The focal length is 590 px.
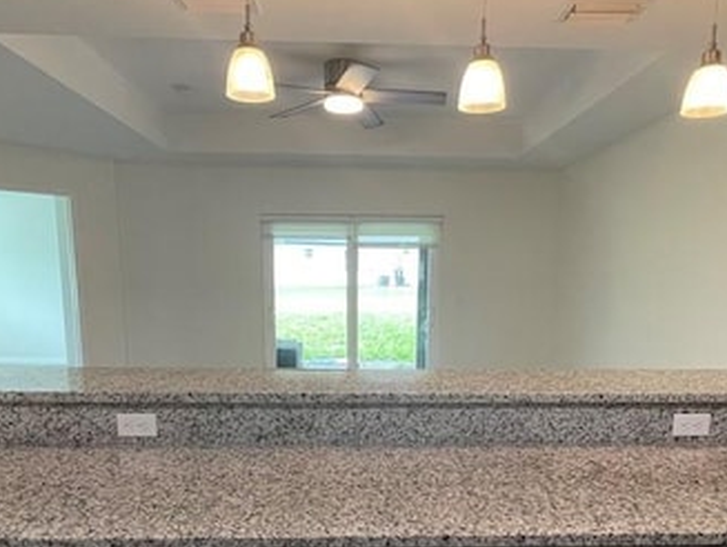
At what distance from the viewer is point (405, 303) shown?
5.86 meters

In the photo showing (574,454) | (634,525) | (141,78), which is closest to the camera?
(634,525)

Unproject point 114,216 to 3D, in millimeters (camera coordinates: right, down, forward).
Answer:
(-2222, -459, 5480)

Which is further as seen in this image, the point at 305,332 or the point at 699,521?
the point at 305,332

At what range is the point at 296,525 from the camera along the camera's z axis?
3.92ft

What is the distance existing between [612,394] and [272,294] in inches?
169

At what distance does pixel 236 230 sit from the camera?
18.5 ft

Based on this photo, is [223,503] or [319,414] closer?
[223,503]

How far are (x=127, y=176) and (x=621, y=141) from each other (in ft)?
13.5

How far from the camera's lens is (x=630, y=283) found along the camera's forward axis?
4.10m

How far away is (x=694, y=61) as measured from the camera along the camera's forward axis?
2.76 meters

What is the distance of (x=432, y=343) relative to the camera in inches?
228

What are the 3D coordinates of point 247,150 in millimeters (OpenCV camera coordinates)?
(-949, -975, 5126)

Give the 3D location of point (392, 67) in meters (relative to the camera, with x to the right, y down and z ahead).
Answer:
(0.19, -1.26, 3.95)

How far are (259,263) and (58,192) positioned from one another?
1.72 m

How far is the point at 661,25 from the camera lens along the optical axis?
2.38 metres

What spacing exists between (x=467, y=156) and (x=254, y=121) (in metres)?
1.80

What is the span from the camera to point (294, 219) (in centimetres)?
566

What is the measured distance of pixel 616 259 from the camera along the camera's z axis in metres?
4.35

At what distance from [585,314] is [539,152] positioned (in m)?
1.39

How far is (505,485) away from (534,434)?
0.36 metres

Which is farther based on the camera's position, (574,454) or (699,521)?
(574,454)

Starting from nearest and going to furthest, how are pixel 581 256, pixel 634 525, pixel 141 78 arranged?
1. pixel 634 525
2. pixel 141 78
3. pixel 581 256
